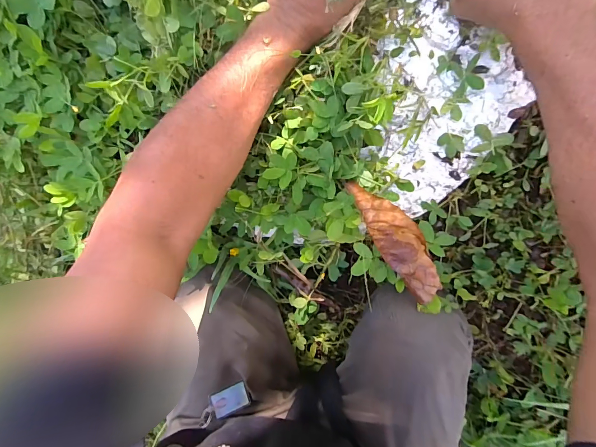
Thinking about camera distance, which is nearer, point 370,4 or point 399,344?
point 370,4

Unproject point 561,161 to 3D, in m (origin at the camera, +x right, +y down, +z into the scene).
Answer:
(0.193, -0.046, 0.257)

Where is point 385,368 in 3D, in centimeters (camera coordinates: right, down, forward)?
(11.8, 19.5, 47.1)

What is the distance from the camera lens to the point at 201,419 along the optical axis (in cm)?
49.9

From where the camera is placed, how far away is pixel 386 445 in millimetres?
445

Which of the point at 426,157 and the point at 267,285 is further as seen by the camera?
the point at 267,285

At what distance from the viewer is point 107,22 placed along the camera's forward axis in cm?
42.3

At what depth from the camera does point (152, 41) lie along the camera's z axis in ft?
1.085

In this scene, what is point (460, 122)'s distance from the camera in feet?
1.201

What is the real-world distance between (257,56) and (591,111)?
0.833ft

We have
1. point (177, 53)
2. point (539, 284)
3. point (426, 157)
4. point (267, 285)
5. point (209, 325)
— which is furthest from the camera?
point (267, 285)

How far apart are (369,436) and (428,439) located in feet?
0.238

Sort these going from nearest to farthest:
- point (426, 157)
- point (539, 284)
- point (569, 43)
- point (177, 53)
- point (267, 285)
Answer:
point (569, 43)
point (177, 53)
point (426, 157)
point (539, 284)
point (267, 285)

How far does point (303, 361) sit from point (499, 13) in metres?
0.586

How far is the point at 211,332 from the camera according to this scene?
1.670 ft

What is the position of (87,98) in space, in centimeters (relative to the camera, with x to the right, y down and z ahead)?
(-25.0, -14.8, 41.9)

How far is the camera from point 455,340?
467 millimetres

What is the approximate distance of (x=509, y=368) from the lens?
592 millimetres

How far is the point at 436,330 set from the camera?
46.5 centimetres

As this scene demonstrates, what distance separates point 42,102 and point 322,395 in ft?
1.735

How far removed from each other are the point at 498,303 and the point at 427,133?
284 millimetres

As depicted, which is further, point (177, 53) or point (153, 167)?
point (177, 53)

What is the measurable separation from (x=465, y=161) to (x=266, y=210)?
0.221 meters
